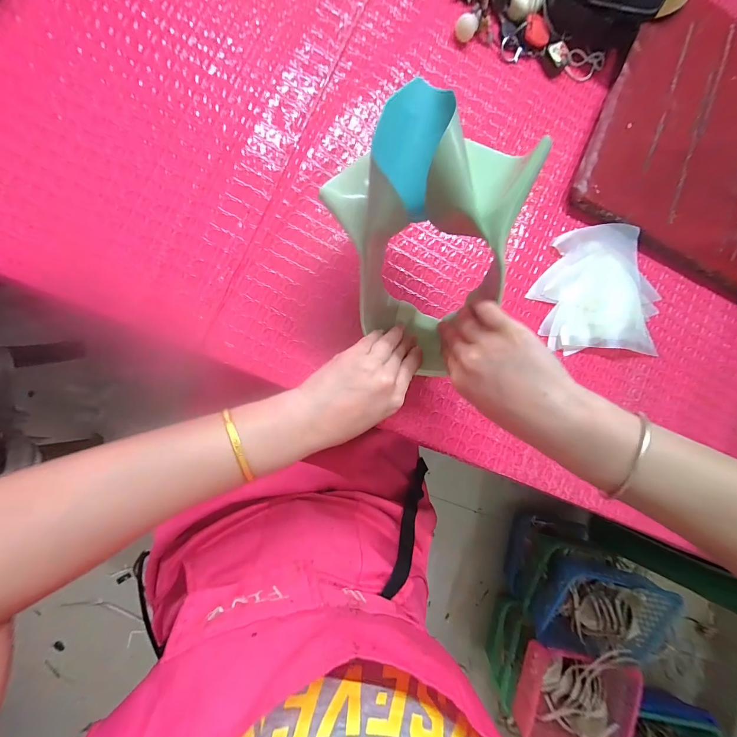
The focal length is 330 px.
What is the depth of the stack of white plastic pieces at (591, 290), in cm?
37.3
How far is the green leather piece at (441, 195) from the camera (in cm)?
25.4
